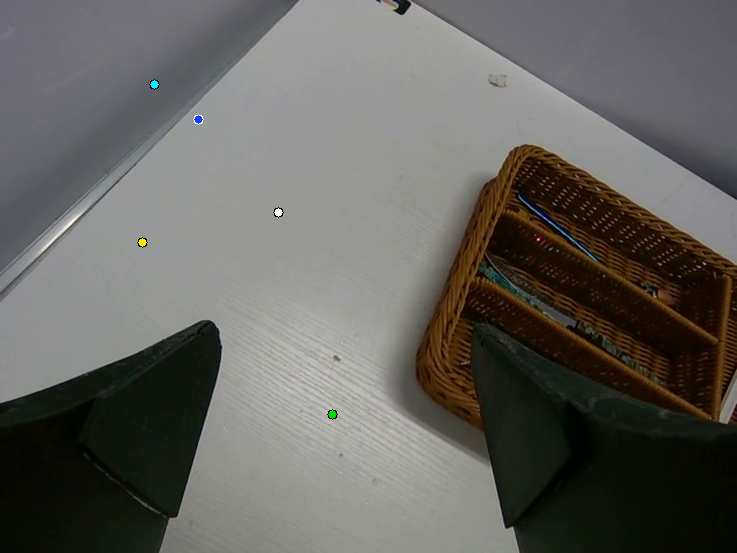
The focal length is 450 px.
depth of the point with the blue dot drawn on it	18 inches
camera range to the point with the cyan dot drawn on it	18 inches
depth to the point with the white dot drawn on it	17 inches
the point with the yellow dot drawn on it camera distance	15 inches
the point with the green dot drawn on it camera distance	15 inches
